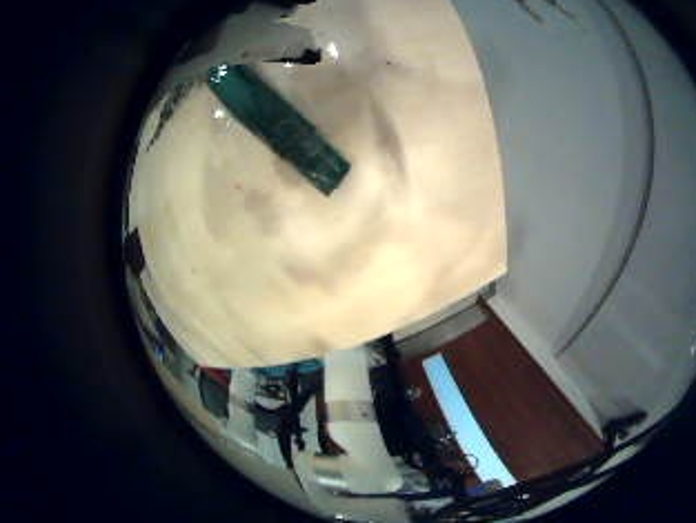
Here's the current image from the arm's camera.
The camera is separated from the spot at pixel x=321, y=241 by 187 mm.
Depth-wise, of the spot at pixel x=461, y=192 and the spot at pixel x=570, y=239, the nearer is the spot at pixel x=461, y=192.
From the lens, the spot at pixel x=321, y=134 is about 128 mm away.
